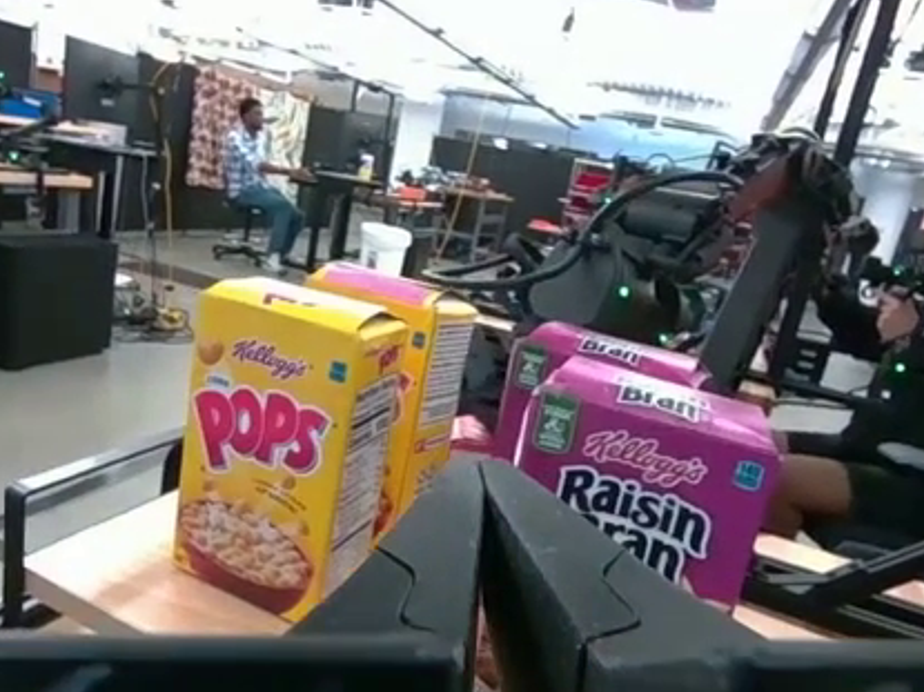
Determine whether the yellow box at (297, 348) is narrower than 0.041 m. No
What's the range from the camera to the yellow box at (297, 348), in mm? 270
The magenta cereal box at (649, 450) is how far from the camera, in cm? 22.5
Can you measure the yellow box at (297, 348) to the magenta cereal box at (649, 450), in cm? 13.0
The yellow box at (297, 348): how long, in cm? 13.1
